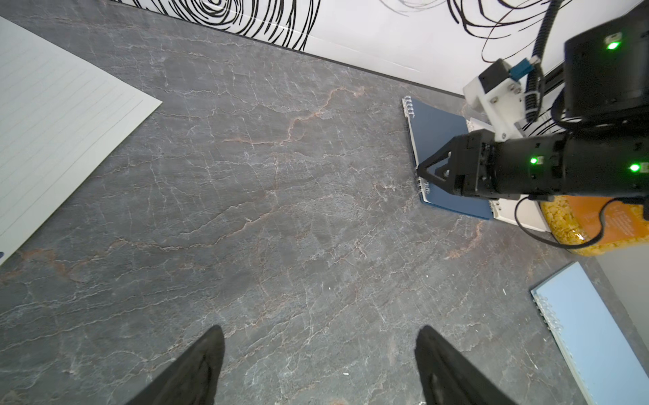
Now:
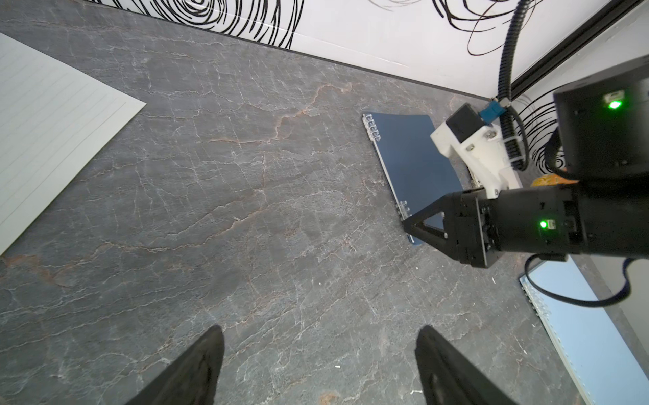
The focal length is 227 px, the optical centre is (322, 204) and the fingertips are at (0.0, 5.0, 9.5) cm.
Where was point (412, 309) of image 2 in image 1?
[422, 317]
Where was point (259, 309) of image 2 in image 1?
[269, 312]
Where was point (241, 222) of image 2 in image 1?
[252, 224]
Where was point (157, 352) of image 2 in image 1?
[167, 352]
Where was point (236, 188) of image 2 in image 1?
[249, 189]
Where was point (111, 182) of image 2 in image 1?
[126, 179]
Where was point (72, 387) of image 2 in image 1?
[83, 384]
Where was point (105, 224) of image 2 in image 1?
[119, 221]
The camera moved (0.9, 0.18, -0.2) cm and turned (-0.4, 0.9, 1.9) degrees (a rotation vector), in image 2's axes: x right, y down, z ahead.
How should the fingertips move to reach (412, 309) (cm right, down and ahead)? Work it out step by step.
Same point in image 1: (422, 317)
Lens distortion: small
Without the rotation = (422, 317) rotated by (0.4, -0.9, -1.9) degrees = (421, 311)
Parallax in x = 421 - 412 = 9 px, too small to triangulate
Depth by eye ~ 26.7 cm
Right of the camera ~ 10.6 cm
Down from the camera ~ 11.5 cm
Offset = (right, down, depth) - fingertips = (10.6, 11.5, 26.7) - (0.0, 5.0, 9.5) = (10.6, 6.5, 17.2) cm
Between the fingers? no
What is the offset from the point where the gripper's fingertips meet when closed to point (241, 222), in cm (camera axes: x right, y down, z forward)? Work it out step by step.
Same point in image 1: (252, 224)
Lens distortion: small
Without the rotation = (252, 224) rotated by (0.4, -0.9, -1.9) degrees = (249, 225)
Parallax in x = 249 - 241 = 8 px, too small to triangulate
Depth by eye ~ 23.2 cm
Right of the camera = (x - centre x) * depth / focal length = (241 - 322) * 23.2 / 227 = -8.3 cm
Down from the camera = (y - centre y) * depth / focal length = (222 - 204) * 23.2 / 227 = 1.8 cm
Offset = (right, down, depth) - fingertips = (-8.3, 1.8, 23.2) - (0.0, 5.0, 9.5) = (-8.3, -3.2, 13.7) cm
Between the fingers? no
